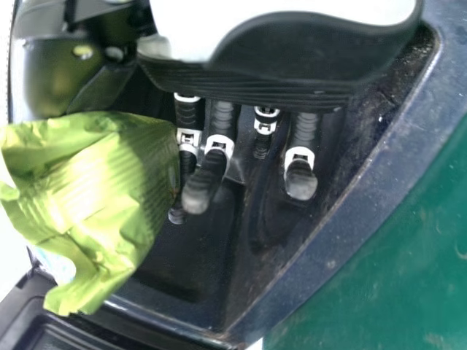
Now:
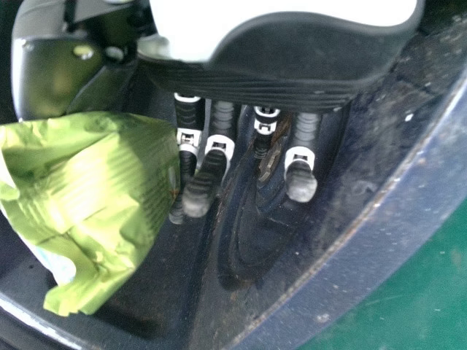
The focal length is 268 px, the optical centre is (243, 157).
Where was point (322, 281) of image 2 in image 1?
[328, 233]
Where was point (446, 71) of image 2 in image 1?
[404, 87]
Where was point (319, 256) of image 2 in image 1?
[324, 214]
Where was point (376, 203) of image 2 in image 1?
[359, 175]
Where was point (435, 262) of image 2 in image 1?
[409, 220]
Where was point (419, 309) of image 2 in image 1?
[399, 254]
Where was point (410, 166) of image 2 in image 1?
[379, 151]
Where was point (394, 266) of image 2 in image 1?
[378, 222]
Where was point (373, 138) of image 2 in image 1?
[359, 132]
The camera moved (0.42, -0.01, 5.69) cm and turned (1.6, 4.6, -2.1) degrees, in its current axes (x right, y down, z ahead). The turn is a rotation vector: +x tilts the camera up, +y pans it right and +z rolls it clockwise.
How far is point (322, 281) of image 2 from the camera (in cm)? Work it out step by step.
In image 1: (328, 233)
Lens distortion: too large to triangulate
Depth ≈ 10.8 cm
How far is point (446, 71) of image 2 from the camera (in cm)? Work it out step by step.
In image 1: (404, 87)
Lens distortion: too large to triangulate
Depth ≈ 7.4 cm
